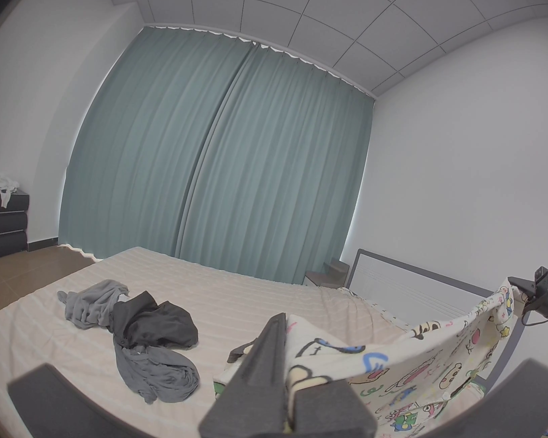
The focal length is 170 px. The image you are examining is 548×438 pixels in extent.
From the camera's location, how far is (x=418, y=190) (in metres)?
1.091

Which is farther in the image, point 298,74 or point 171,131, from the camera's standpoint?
point 298,74

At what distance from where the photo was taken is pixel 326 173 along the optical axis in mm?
1814

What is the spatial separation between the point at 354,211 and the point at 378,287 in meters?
0.950

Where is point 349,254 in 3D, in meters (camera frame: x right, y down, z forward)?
(0.820, 0.386, 1.756)

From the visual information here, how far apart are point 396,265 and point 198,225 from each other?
1743mm

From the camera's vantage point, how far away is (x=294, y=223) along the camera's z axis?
1780 mm

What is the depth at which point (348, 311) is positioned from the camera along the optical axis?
0.942 metres

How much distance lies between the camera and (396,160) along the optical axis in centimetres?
139.8

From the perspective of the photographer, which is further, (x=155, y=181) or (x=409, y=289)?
(x=155, y=181)

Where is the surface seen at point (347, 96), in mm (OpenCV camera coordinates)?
(903, -1562, 1822)

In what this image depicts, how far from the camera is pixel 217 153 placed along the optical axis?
1581 mm

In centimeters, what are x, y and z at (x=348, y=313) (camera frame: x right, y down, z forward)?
(44.8, 57.8, 92.1)

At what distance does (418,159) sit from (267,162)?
1.381m

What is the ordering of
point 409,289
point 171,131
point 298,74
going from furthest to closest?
point 298,74, point 171,131, point 409,289

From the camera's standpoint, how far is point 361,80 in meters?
1.716

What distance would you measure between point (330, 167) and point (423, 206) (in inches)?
41.13

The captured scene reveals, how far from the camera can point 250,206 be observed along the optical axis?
1681mm

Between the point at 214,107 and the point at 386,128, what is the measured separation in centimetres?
185.2

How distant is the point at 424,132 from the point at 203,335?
80.73 inches

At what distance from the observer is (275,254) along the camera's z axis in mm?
1759

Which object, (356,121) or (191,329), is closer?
(191,329)

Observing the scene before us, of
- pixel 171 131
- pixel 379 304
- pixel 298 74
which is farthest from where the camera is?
pixel 298 74
